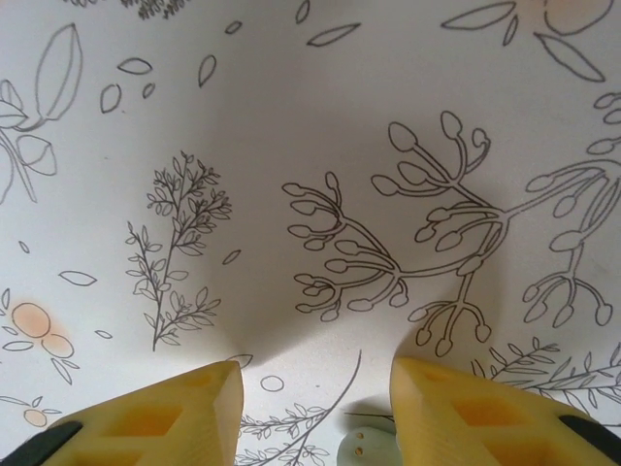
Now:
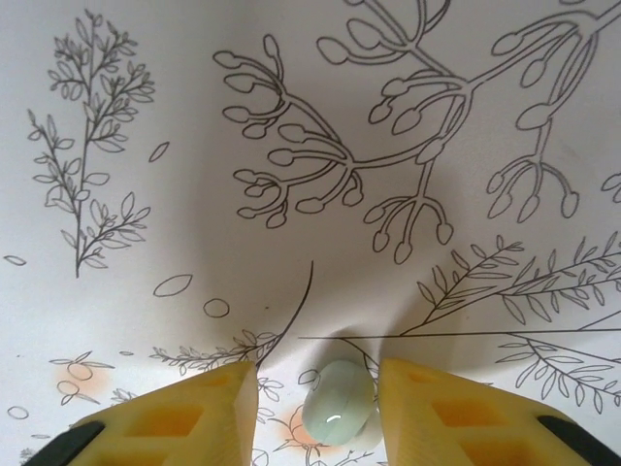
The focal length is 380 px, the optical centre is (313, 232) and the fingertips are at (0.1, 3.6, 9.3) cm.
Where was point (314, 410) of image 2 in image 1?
out of view
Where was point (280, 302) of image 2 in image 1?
[330, 382]
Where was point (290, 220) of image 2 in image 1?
[342, 316]
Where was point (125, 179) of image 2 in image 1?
[201, 276]
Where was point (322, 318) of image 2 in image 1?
[367, 398]
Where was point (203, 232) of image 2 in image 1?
[264, 321]
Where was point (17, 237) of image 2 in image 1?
[108, 317]
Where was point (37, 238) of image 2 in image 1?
[123, 318]
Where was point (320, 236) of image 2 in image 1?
[368, 330]
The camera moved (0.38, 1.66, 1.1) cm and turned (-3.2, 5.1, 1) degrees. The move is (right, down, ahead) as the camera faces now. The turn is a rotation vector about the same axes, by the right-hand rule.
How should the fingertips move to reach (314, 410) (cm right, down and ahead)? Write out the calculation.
In image 1: out of view, so can't triangulate
Estimated depth ~ 9.2 cm
Right of the camera = (x - centre x) * depth / focal length = (314 - 313) * 9.2 / 380 = 0.0 cm
Down from the camera = (y - centre y) * depth / focal length = (410 - 232) * 9.2 / 380 = 4.3 cm
From the fingertips = (right, down, depth) - fingertips = (0.0, 4.3, 9.2) - (0.1, 3.6, 9.3) = (-0.1, 0.7, -0.1) cm
Between the fingers? yes
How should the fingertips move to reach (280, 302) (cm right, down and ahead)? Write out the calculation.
In image 1: (330, 382)
Lens distortion: small
Without the rotation = (330, 382) rotated by (3.2, -5.1, -1) degrees = (299, 358)
Parallax in y = 358 - 302 = 56 px
Pixels from centre = 358 - 232 = 126 px
Depth = (focal length * move down - pixels from centre * move ahead) / parallax = (380 * 1.66 - 126 * 1.1) / 56 = (630.8 - 138.6) / 56 = 492.2 / 56 = 8.8 cm
Right of the camera = (x - centre x) * depth / focal length = (280 - 313) * 8.8 / 380 = -0.8 cm
Down from the camera = (y - centre y) * depth / focal length = (302 - 232) * 8.8 / 380 = 1.6 cm
From the fingertips = (right, down, depth) - fingertips = (-0.8, 1.6, 8.8) - (0.1, 3.6, 9.3) = (-0.9, -2.0, -0.5) cm
Between the fingers? no
